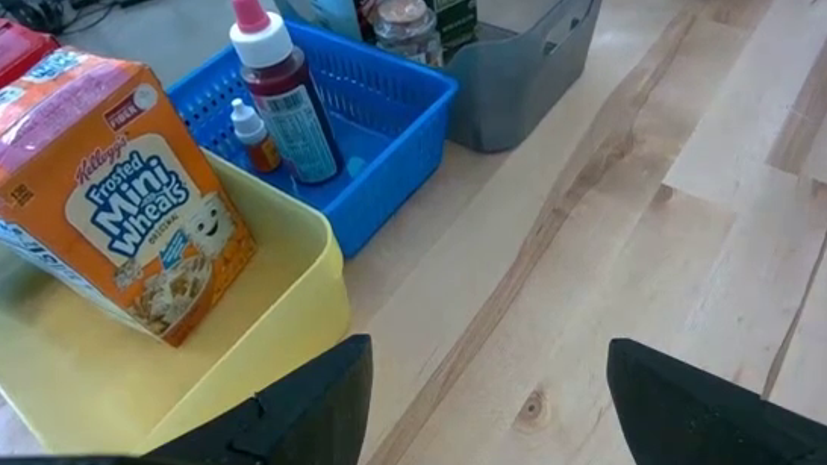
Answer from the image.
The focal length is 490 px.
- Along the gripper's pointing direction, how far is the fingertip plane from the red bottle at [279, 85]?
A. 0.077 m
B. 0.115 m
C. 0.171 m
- C
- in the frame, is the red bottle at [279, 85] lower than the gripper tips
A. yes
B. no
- B
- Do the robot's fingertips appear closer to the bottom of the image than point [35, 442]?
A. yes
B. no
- B
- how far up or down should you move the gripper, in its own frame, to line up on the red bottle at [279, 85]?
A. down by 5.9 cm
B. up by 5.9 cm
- B
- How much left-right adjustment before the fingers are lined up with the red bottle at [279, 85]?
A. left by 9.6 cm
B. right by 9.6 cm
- A
